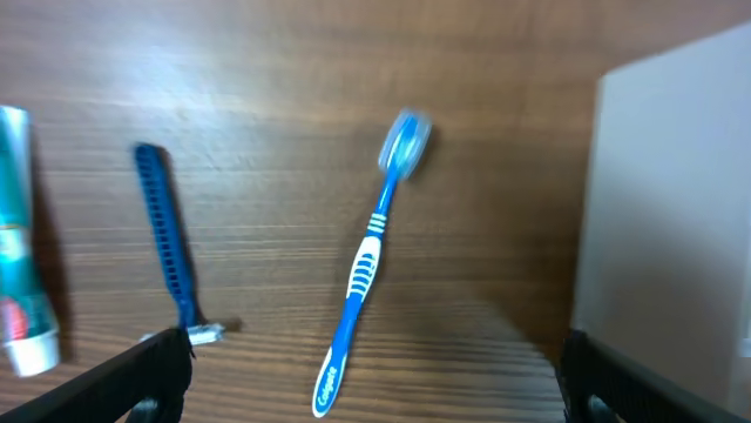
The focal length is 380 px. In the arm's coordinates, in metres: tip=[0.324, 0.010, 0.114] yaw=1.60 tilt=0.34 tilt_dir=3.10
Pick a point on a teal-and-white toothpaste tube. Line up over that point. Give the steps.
Teal-and-white toothpaste tube: pixel (18, 235)
Where the gripper would land: (369, 250)
Offset right in the image ~ -0.184 m
Offset up in the image ~ 0.009 m
Image right, in the arm's axes = (cos(yaw), sin(yaw)) = (cos(1.60), sin(1.60)) = (-0.029, 1.000)
Image up, in the arm's axes = (-sin(yaw), cos(yaw)) = (-1.000, -0.029)
Move = offset right * image right + offset up * image up = -0.184 * (-0.029, 1.000) + 0.009 * (-1.000, -0.029) = (-0.004, -0.184) m
Target = tip + move = (0.324, 0.010) + (-0.004, -0.184) = (0.320, -0.174) m
Distance to move = sqrt((-0.004)**2 + (-0.184)**2) = 0.184 m
Lined up before the move (within 0.02 m)? 0.184 >= 0.02, so no
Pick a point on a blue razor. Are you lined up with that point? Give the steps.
Blue razor: pixel (164, 241)
Where the gripper would land: (369, 250)
Offset right in the image ~ -0.115 m
Offset up in the image ~ 0.003 m
Image right, in the arm's axes = (cos(yaw), sin(yaw)) = (cos(1.60), sin(1.60)) = (-0.029, 1.000)
Image up, in the arm's axes = (-sin(yaw), cos(yaw)) = (-1.000, -0.029)
Move = offset right * image right + offset up * image up = -0.115 * (-0.029, 1.000) + 0.003 * (-1.000, -0.029) = (0.000, -0.115) m
Target = tip + move = (0.324, 0.010) + (0.000, -0.115) = (0.324, -0.105) m
Distance to move = sqrt(0.000**2 + (-0.115)**2) = 0.115 m
Lined up (within 0.02 m)? 0.115 >= 0.02, so no
